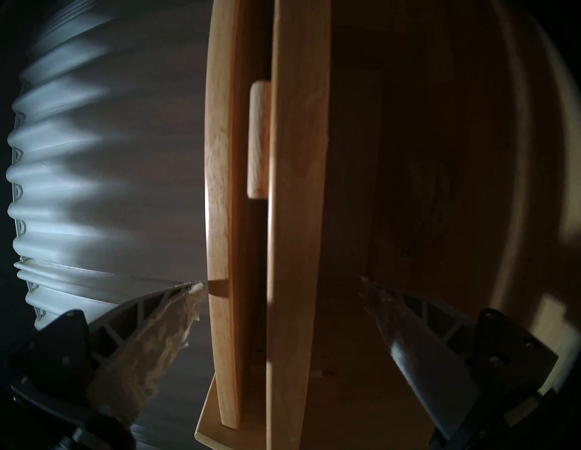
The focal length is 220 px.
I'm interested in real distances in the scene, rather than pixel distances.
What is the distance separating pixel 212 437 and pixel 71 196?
1.363m

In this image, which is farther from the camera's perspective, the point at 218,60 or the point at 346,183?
the point at 346,183

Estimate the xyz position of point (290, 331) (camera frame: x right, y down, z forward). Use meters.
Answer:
(0.001, 0.039, 0.078)

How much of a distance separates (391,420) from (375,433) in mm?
19

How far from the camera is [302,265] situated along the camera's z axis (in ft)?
0.241

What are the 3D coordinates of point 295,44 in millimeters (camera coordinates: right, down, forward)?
(3, -54, 60)

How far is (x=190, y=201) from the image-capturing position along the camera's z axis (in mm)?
924

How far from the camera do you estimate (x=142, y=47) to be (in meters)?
0.791

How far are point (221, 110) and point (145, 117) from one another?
41.07 inches

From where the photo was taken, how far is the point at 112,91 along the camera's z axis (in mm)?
842

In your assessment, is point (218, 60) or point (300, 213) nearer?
point (300, 213)

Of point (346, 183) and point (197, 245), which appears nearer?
point (346, 183)

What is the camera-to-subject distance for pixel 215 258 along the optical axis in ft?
0.364

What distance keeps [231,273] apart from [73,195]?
1356 millimetres

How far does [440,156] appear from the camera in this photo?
210mm

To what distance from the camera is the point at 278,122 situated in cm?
6.4

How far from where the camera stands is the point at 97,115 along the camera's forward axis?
2.835 ft
